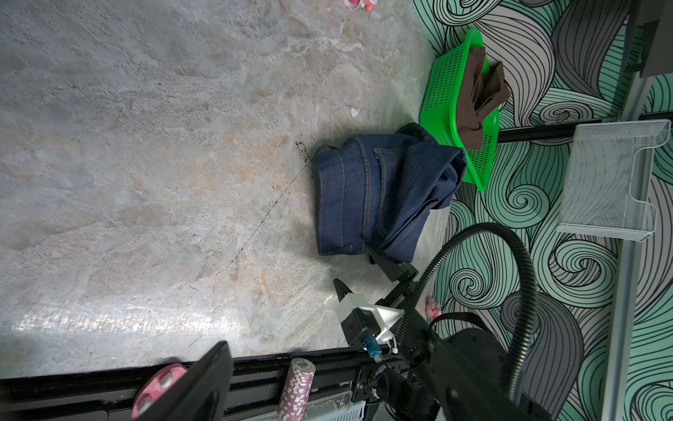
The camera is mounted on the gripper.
Going by depth from the camera, is point (443, 168) the nearer one relative to point (212, 15)? Reply YES or NO.
=> NO
Depth reading at point (585, 62)?
=> 55.6 cm
From where the camera is, is point (139, 127) the more distant one compared to point (562, 109)? Reply YES or NO.
=> NO
I'd like the distance from the camera to point (481, 255).
=> 77.5 cm
How far does point (139, 127) sit from point (562, 109)?
=> 99.7 cm
